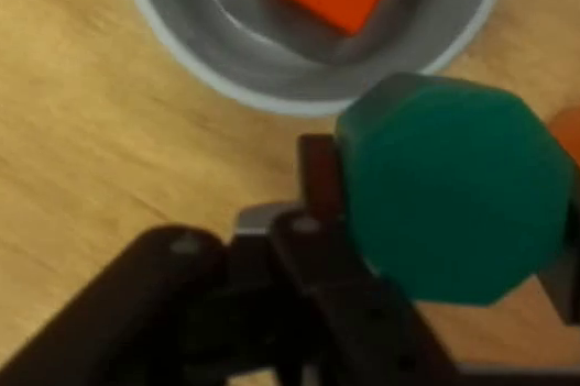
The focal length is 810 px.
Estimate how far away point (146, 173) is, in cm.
23.3
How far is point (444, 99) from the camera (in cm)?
13.9
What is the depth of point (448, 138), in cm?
13.6
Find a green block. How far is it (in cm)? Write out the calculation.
Location: (458, 167)
Opposite edges: (345, 179), (568, 204)
Size in pixels = √((568 - 345)² + (204 - 179)²) = 224 px
Actual size ≈ 3.8 cm
Distance from the camera = focal length · actual size / size in pixels = 810 · 3.8 / 224 = 13.7 cm
